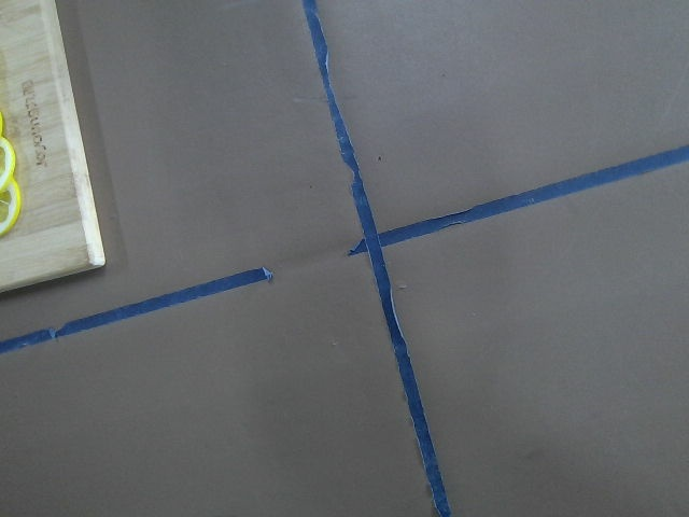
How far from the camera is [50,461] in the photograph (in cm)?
40.3

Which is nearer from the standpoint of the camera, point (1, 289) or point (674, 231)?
point (674, 231)

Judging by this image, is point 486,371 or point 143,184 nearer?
point 486,371

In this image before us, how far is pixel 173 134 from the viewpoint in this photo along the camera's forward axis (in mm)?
388

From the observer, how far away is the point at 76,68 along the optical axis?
1.318 ft

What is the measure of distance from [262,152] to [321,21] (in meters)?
0.107

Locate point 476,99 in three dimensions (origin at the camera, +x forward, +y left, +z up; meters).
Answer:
(0.352, -0.092, 0.111)

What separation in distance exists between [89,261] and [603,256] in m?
0.374

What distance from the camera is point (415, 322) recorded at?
1.172 feet

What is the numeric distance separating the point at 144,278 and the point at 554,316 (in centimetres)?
30.6

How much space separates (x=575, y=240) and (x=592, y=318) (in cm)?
5.4

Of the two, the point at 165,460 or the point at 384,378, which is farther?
the point at 165,460

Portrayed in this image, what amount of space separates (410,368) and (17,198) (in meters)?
0.329

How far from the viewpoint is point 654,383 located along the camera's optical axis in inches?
13.06

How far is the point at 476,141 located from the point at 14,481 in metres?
0.456

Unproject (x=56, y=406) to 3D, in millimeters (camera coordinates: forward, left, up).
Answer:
(402, 234, -121)

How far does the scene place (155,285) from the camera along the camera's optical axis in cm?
38.9

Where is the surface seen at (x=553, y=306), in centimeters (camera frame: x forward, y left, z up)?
(34.2, -14.3, -3.4)

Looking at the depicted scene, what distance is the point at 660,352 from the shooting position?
13.04 inches

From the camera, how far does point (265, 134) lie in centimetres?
37.7

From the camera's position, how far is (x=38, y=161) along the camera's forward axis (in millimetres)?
389
